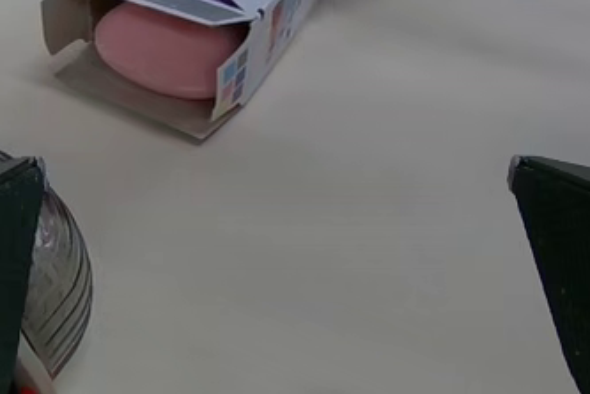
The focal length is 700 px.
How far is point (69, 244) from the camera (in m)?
0.137
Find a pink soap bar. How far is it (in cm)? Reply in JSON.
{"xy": [170, 54], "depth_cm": 19.9}
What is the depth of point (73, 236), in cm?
13.9
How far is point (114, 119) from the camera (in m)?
0.209
